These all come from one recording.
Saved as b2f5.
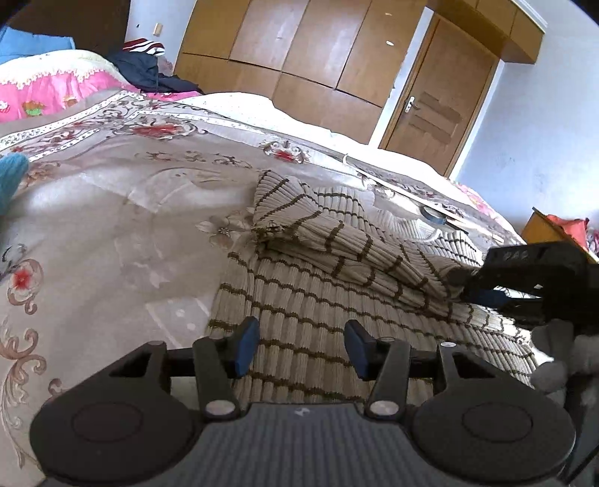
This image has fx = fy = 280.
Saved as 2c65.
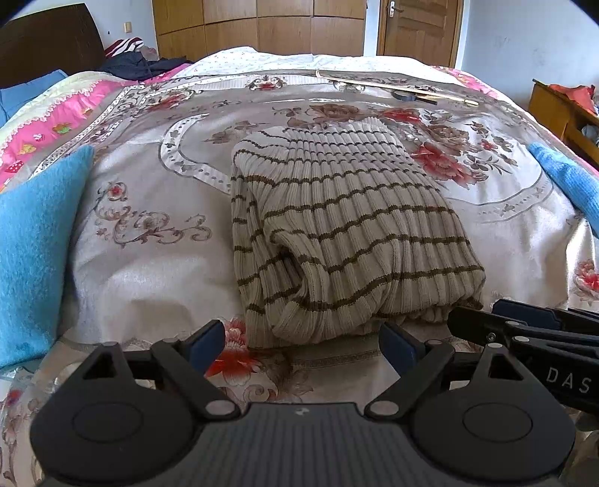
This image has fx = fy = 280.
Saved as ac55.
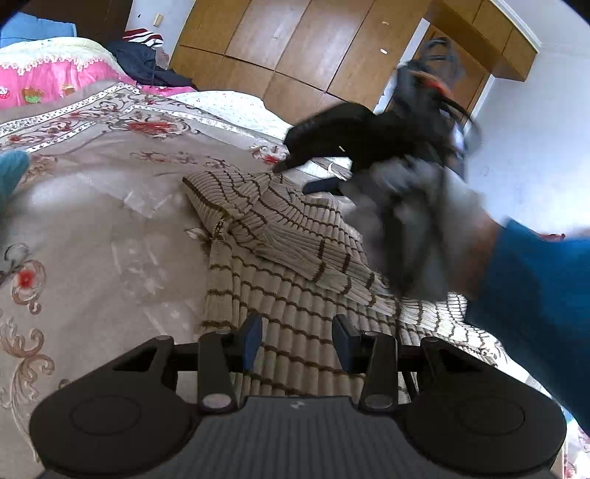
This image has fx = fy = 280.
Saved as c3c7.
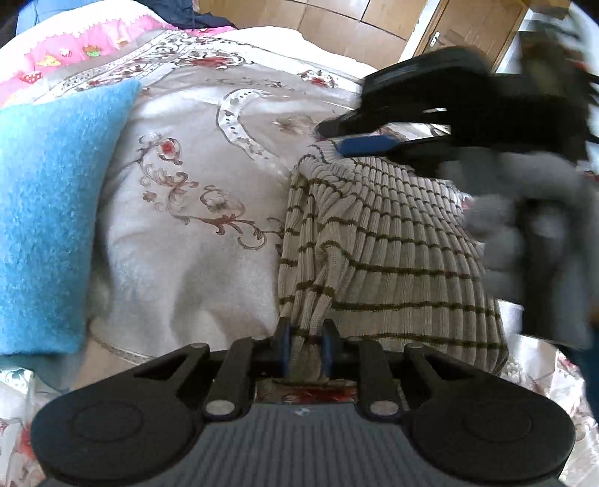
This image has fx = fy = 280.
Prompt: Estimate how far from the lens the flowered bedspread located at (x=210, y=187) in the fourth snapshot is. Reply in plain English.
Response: The camera is separated from the flowered bedspread located at (x=210, y=187) in the fourth snapshot by 0.23 metres.

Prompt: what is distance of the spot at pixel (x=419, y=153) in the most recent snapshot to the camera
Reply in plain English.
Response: The z-distance from the camera to the spot at pixel (x=419, y=153) in the most recent snapshot is 0.18 metres.

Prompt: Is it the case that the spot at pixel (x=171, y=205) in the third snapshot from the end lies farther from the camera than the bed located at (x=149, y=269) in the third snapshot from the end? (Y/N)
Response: Y

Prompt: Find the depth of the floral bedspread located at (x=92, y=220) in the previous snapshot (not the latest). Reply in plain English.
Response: From where the picture was taken, the floral bedspread located at (x=92, y=220) in the previous snapshot (not the latest) is about 0.19 metres away.

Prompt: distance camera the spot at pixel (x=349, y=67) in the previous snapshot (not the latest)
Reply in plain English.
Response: The depth of the spot at pixel (x=349, y=67) in the previous snapshot (not the latest) is 1.71 metres.

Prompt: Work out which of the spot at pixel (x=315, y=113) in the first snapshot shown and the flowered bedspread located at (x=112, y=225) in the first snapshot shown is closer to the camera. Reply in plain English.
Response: In the comparison between the spot at pixel (x=315, y=113) in the first snapshot shown and the flowered bedspread located at (x=112, y=225) in the first snapshot shown, the closer to the camera is the flowered bedspread located at (x=112, y=225) in the first snapshot shown.

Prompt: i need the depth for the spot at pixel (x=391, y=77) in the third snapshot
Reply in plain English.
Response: The distance between the camera and the spot at pixel (x=391, y=77) in the third snapshot comes out to 1.76 metres.

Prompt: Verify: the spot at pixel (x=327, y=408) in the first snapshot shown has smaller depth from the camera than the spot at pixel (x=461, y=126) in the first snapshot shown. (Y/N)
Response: Y

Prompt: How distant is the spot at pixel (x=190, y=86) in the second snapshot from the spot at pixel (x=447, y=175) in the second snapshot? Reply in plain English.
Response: Straight-line distance, the spot at pixel (x=447, y=175) in the second snapshot to the spot at pixel (x=190, y=86) in the second snapshot: 0.68 metres.

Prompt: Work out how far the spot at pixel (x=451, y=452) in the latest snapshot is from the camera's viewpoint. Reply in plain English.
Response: The distance between the camera and the spot at pixel (x=451, y=452) in the latest snapshot comes out to 0.04 metres.

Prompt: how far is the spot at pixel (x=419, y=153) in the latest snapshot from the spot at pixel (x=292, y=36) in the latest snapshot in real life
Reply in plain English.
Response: The distance separating the spot at pixel (x=292, y=36) in the latest snapshot and the spot at pixel (x=419, y=153) in the latest snapshot is roughly 1.03 metres.

